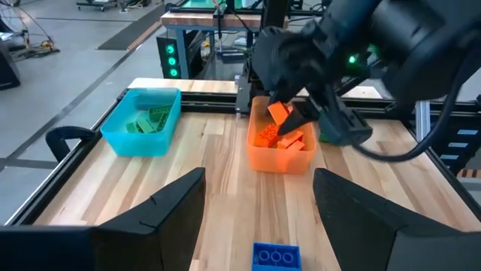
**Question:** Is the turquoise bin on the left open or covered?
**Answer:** Open

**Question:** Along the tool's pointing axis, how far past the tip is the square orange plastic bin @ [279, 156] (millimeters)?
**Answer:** The square orange plastic bin @ [279, 156] lies ahead of the gripper tips, along the gripper axis, by 308 mm.

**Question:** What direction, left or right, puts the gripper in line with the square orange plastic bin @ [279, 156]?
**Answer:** For alignment with the square orange plastic bin @ [279, 156], the direction of travel is right.

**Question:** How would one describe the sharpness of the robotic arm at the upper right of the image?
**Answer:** The robotic arm at the upper right appears blurred.

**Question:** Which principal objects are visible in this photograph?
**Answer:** Two plastic bins, toy bricks, robotic grippers, a wooden table

